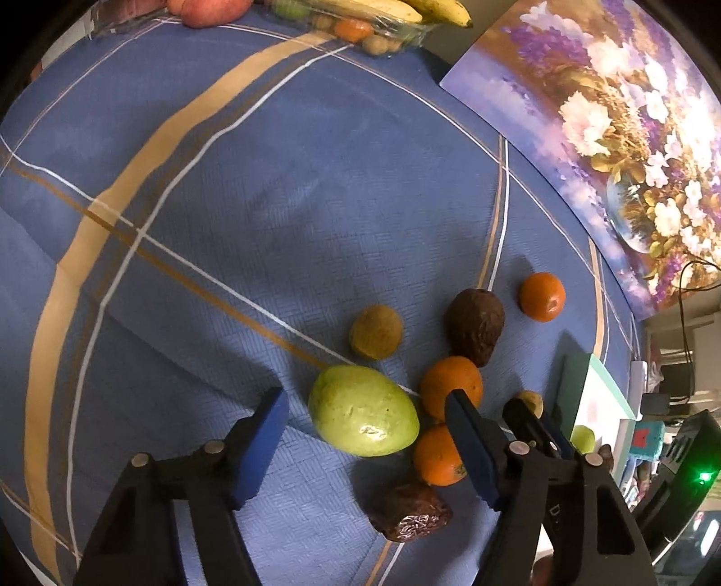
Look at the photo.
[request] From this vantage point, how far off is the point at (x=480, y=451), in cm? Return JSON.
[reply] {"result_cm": 8}
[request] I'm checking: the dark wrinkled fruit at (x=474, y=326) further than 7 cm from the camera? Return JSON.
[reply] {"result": true}
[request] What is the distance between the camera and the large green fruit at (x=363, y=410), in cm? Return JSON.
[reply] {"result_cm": 10}
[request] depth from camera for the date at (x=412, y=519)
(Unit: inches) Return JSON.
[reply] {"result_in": 4}
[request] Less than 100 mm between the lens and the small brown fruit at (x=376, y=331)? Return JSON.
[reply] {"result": false}
